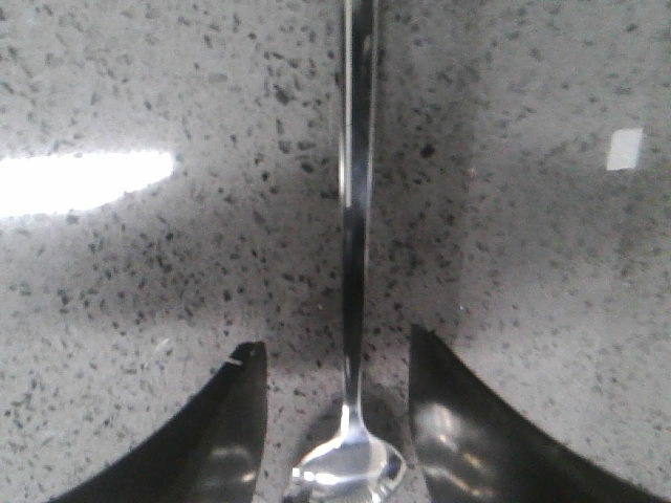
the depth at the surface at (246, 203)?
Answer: ~12.2 cm
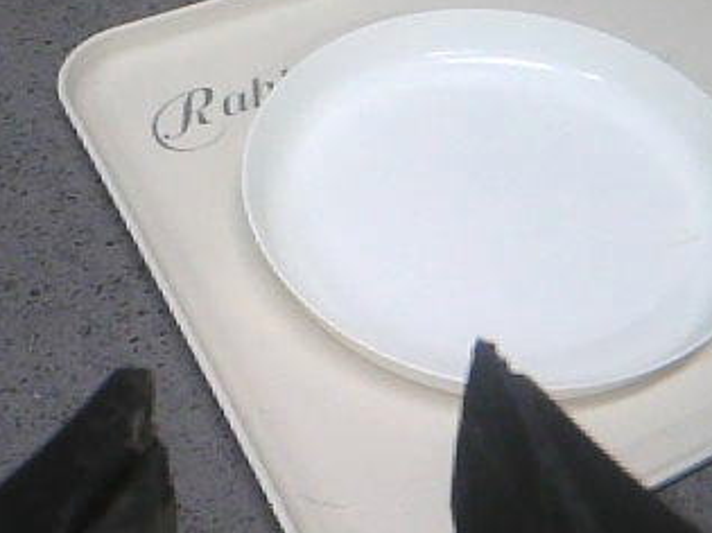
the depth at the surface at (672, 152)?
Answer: ~42.4 cm
